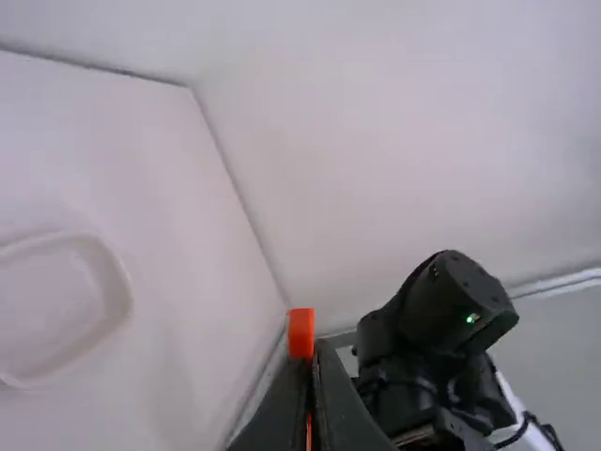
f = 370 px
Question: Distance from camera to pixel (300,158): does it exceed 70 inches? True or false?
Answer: false

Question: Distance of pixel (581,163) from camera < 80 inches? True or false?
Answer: true

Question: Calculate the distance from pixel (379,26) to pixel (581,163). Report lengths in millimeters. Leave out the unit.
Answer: 549

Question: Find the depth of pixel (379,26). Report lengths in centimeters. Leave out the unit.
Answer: 83.1

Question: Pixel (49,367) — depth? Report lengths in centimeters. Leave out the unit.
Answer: 39.4

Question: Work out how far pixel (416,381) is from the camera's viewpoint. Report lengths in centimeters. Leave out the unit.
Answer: 25.3

